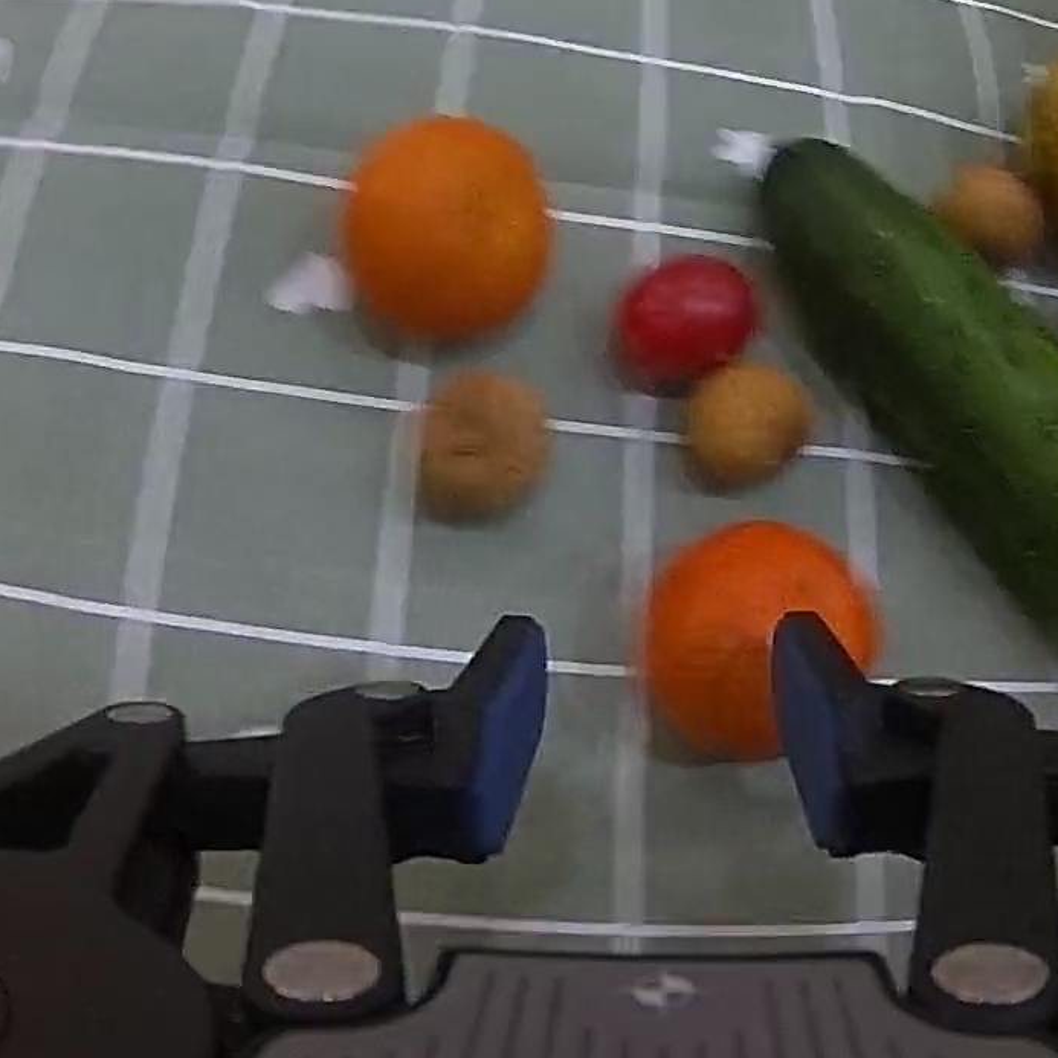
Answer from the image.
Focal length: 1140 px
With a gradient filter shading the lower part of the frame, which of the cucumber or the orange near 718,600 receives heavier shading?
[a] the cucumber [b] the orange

[b]

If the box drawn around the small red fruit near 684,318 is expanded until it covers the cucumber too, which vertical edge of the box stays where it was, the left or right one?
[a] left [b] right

[a]

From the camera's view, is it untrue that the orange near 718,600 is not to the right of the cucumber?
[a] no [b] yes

[a]

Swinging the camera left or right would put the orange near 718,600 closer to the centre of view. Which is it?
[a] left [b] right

[b]

